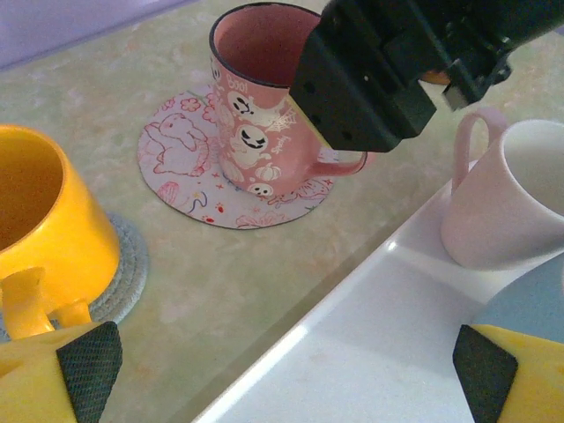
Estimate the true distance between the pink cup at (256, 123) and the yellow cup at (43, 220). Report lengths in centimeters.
roughly 12.6cm
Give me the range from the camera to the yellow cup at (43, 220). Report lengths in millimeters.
roughly 155mm
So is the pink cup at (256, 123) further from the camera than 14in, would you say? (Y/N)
N
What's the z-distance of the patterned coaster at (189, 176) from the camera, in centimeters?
roughly 29.8cm
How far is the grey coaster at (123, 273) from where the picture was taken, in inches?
roughly 9.6in
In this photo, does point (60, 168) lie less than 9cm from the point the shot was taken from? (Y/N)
N
